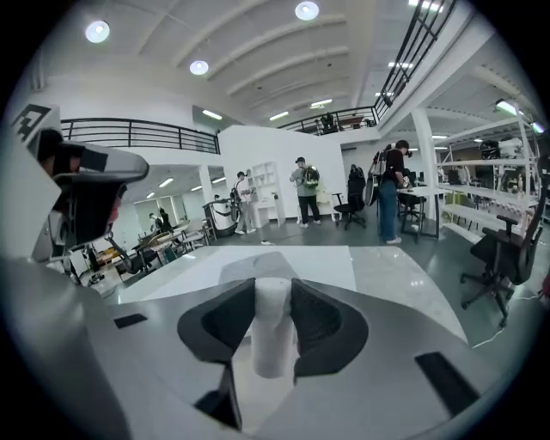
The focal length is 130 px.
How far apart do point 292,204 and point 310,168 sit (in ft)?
4.151

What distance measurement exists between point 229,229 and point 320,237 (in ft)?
8.876

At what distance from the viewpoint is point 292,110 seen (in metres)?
6.823

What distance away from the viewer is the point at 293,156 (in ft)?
12.396

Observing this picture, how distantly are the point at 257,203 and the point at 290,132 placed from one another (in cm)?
249.3

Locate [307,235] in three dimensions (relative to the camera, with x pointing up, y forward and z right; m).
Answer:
(-0.415, 2.882, 0.713)

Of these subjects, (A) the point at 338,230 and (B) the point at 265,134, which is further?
(B) the point at 265,134

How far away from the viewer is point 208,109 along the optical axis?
4244 mm

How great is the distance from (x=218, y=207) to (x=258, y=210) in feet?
4.090

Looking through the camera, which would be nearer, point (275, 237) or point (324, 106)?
point (275, 237)

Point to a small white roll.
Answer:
[273, 335]

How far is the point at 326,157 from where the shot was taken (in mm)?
3470

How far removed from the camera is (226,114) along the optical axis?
5072mm

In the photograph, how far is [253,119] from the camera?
6964 millimetres

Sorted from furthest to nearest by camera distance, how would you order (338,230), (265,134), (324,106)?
(324,106), (265,134), (338,230)

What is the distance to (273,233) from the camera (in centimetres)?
346.8

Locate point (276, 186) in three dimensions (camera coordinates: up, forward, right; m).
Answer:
(1.024, 4.138, 0.018)

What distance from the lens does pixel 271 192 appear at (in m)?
4.304
